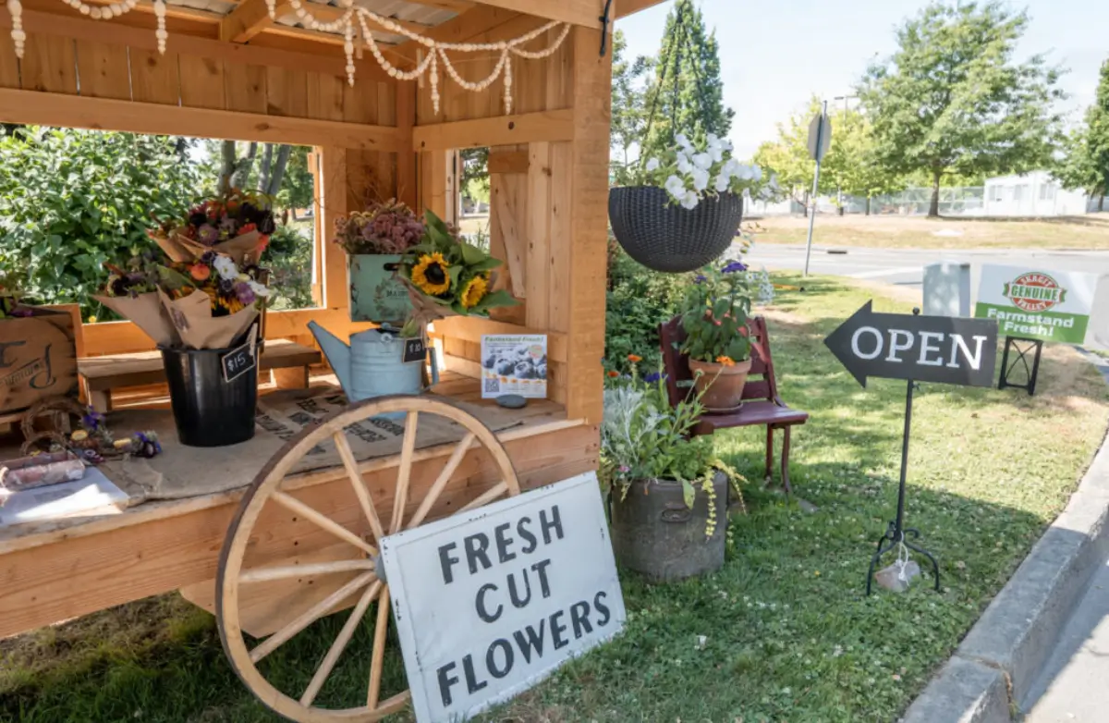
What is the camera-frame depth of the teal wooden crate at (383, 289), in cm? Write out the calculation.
Edge pixels: (380, 254), (380, 323)
Physical span across the line of sight ~ 27.1 cm
Span in the image = 323 - 254 = 69 px
Focal length ~ 770 px
Depth = focal length * physical span / span in the image = 770 * 27.1 / 69 = 302.4 cm
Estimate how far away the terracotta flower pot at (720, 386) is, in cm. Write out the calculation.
Edge pixels: (688, 363), (752, 363)
Physical span across the line of sight ~ 33.2 cm
Span in the image = 752 - 688 = 64 px
Depth = focal length * physical span / span in the image = 770 * 33.2 / 64 = 399.4 cm
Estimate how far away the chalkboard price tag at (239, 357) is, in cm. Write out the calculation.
Edge pixels: (257, 323), (226, 382)
Physical span across the line of sight ~ 20.3 cm
Span in the image = sqrt((257 - 226)**2 + (382 - 323)**2) = 67 px
Depth = focal length * physical span / span in the image = 770 * 20.3 / 67 = 233.3 cm
